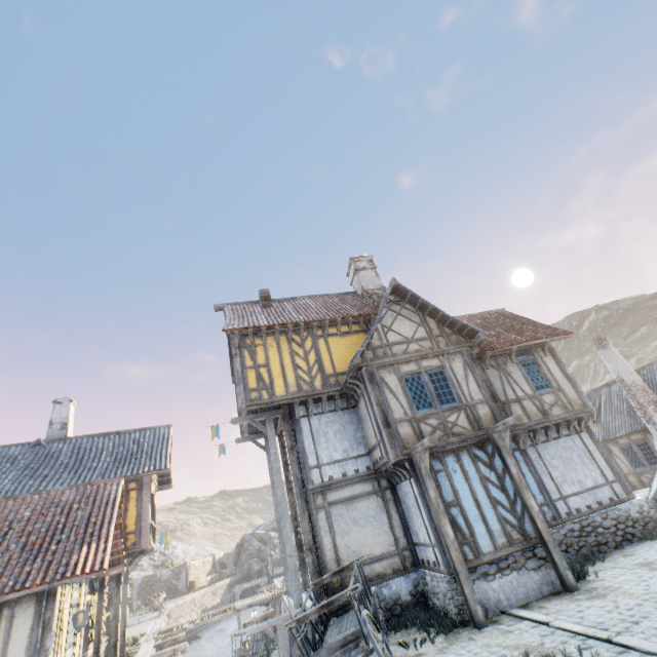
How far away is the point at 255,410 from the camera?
39.0ft

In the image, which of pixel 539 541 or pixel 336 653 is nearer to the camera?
pixel 336 653

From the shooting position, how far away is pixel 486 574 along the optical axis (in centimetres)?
848

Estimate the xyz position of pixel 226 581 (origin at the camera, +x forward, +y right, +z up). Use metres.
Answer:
(40.59, -12.62, -31.27)

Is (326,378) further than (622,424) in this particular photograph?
No

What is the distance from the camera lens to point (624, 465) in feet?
63.0

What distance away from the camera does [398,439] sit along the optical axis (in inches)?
390

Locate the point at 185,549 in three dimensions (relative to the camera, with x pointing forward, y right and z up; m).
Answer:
(51.03, -22.25, -34.37)

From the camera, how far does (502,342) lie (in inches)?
529

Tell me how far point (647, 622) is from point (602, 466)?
24.0 ft

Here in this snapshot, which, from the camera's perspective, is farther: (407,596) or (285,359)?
(285,359)

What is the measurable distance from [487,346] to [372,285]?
21.3 ft

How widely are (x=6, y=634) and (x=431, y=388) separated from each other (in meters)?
13.4

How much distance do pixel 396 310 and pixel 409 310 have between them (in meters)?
0.48

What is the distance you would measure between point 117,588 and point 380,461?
43.0 feet

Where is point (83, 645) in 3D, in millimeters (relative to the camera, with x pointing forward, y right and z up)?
(12758, -9509, -12299)

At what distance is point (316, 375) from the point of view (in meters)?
12.5

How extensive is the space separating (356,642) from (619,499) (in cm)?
1042

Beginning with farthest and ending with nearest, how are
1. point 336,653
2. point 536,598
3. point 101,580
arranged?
point 101,580
point 536,598
point 336,653

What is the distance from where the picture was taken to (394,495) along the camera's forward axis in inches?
443

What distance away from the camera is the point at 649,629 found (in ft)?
18.6

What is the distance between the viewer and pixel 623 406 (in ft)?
64.2

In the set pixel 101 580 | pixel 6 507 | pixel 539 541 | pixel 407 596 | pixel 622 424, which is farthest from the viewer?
pixel 622 424
